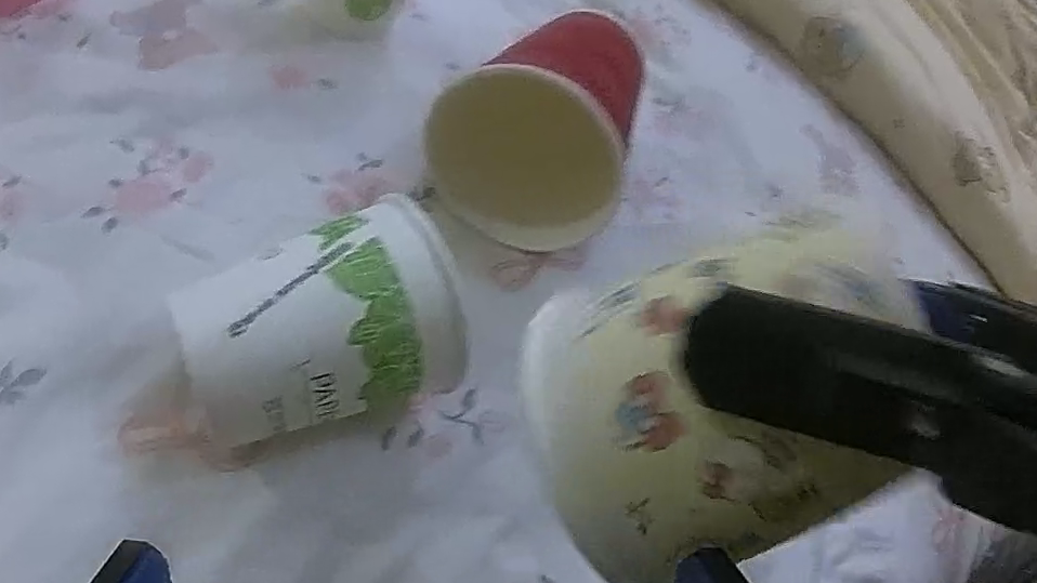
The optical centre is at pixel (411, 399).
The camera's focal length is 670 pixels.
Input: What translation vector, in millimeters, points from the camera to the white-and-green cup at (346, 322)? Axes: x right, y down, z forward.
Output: (-21, -13, 188)
